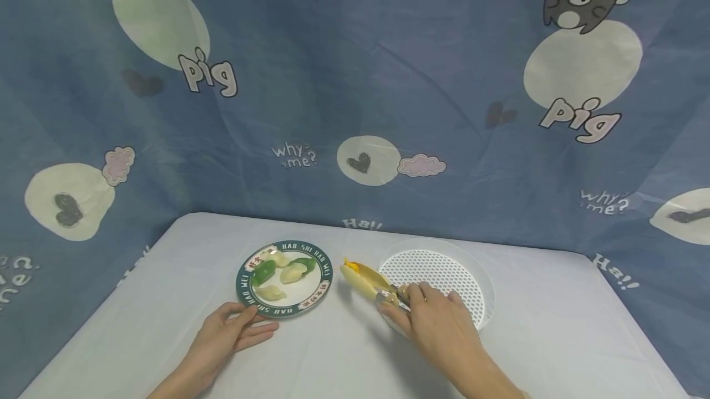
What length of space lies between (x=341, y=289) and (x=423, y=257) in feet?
0.649

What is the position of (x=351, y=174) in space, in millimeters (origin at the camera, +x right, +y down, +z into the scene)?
(-26, -57, 553)

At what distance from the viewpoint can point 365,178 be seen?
553mm

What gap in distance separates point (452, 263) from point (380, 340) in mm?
242

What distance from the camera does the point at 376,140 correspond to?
0.489 metres

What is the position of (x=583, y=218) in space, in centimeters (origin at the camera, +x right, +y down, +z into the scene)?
(44.7, 4.4, 54.6)

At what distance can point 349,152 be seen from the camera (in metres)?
0.516

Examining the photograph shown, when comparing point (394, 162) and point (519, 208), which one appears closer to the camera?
point (394, 162)

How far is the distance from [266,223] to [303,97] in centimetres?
35.7

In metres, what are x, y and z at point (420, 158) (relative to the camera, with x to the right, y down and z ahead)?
(0.106, -0.087, 0.511)

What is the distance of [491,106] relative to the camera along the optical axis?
45.6 cm

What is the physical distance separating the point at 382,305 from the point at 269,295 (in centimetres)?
21.0

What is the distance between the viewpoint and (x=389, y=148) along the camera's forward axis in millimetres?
497

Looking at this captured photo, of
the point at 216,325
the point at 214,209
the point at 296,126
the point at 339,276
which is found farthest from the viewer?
the point at 214,209

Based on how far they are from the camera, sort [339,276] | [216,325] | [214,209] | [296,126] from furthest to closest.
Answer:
[214,209] → [339,276] → [296,126] → [216,325]

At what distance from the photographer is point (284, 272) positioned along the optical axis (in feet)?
1.744

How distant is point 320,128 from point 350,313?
0.379m

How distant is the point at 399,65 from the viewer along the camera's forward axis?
0.397 metres

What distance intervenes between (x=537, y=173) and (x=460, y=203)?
157mm

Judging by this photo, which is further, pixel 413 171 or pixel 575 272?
pixel 575 272

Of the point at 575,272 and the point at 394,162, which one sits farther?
the point at 575,272

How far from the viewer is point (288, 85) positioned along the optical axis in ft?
1.416

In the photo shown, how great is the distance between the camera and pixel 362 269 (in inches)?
19.46
